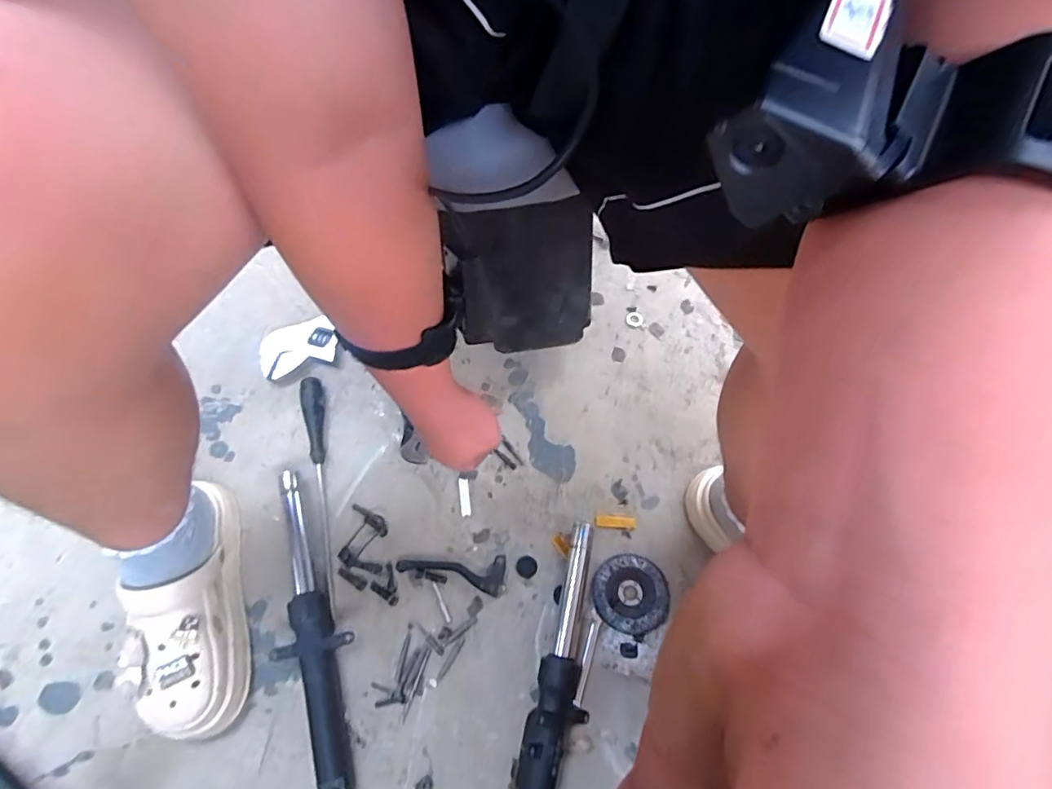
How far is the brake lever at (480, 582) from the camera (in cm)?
64.8
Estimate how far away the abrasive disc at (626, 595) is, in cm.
64.2
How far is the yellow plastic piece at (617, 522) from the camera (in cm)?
67.3
